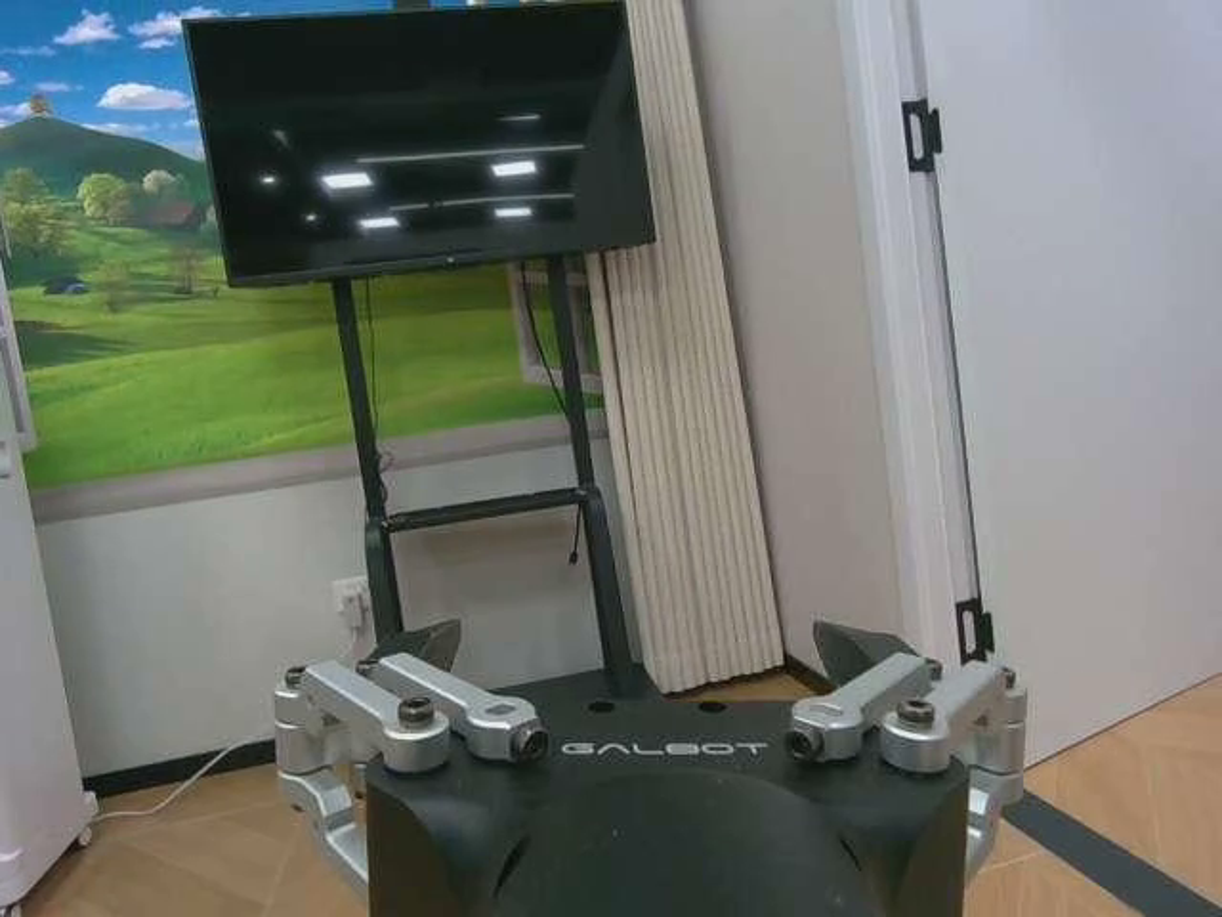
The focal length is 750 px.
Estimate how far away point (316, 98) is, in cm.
161.0
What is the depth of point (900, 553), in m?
1.43
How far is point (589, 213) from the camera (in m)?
1.74
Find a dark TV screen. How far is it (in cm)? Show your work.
Position in the image: (421, 136)
Edge pixels: (206, 156), (637, 109)
Size in pixels = √((637 - 206)² + (156 - 109)²) = 434 px
Physical size ≈ 95.3 cm
Depth = focal length × physical size / size in pixels = 750 × 95.3 / 434 = 164.7 cm
